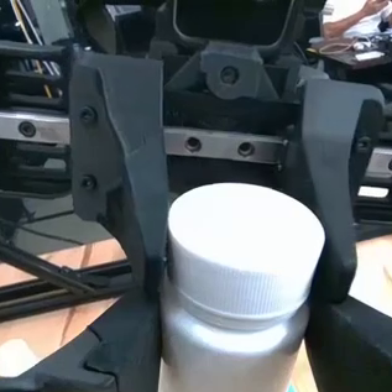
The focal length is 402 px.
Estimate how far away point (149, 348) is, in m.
0.079
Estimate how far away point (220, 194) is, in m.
0.092
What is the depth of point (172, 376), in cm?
9.1
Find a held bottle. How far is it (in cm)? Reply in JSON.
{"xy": [244, 297], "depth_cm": 7.5}
